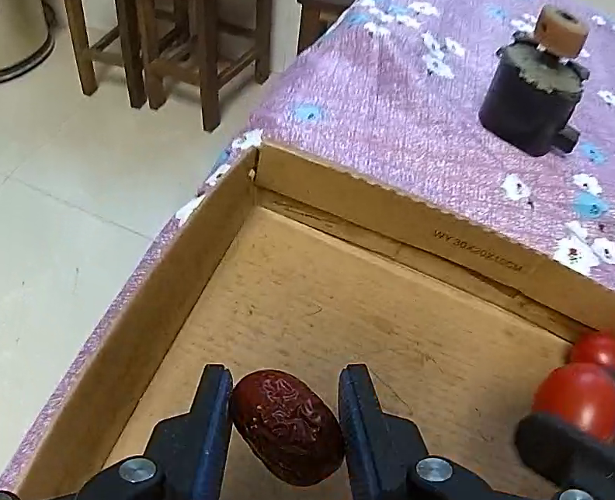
depth reading for the cardboard box near <385, 205>: 19.0 centimetres
pixel <195, 287> z distance from camera: 18.0 centimetres
spatial distance pixel <195, 287> to pixel <276, 13>: 141.7 centimetres
Distance (the cardboard box near <385, 205>, the wrinkled red date near <286, 427>): 11.0 centimetres
the wrinkled red date near <286, 427> z-depth: 10.5 centimetres
distance from camera to pixel <548, 65>: 26.3 centimetres
